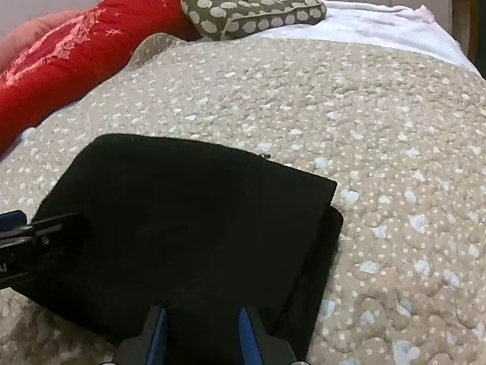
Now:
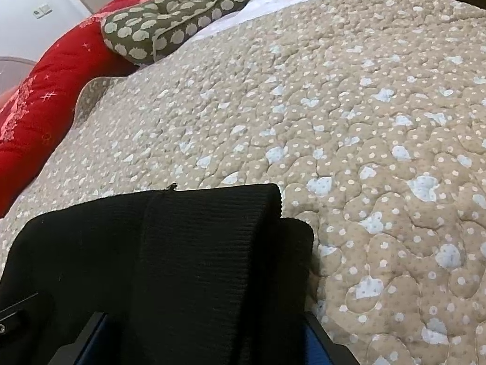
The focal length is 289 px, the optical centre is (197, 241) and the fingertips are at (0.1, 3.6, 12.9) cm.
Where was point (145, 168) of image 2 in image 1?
[207, 132]
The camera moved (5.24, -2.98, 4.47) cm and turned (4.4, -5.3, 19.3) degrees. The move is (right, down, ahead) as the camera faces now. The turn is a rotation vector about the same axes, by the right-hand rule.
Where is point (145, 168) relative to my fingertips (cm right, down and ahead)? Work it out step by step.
Match in image 1: (207, 132)
Lens distortion: small
Corrected for the turn = (207, 132) rotated by (-4.4, 5.3, -19.3) degrees = (201, 154)
Shift in x = 201 - 145 = 56 px
Pixels from centre = 201 - 197 = 4 px
Depth = (focal length * move right - pixels from centre * move ahead) / shift = (289 * 5.24 - 4 * 4.47) / 56 = (1514.36 - 17.88) / 56 = 1496.48 / 56 = 26.7 cm
Right of the camera ~ -5.0 cm
Down from the camera ~ -6.9 cm
From the fingertips = (right, down, depth) - fingertips = (-5.0, -6.9, 26.7) - (0.1, 3.6, 12.9) = (-5.1, -10.5, 13.8) cm
Between the fingers? no
